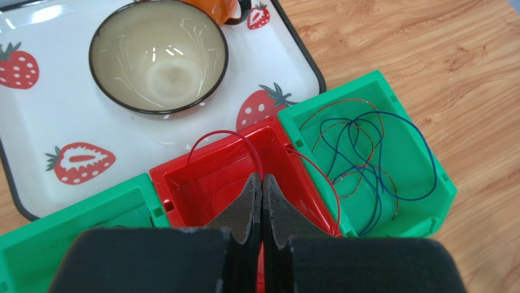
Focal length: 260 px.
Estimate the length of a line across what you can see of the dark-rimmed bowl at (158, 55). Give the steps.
Physical size ≈ 12.8 cm
Opposite edges: (89, 61), (226, 53)
Size in pixels = sqrt((226 - 89)^2 + (61 - 53)^2) = 137 px
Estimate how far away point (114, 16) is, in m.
0.261
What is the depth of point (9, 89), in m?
0.289
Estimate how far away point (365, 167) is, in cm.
30.5
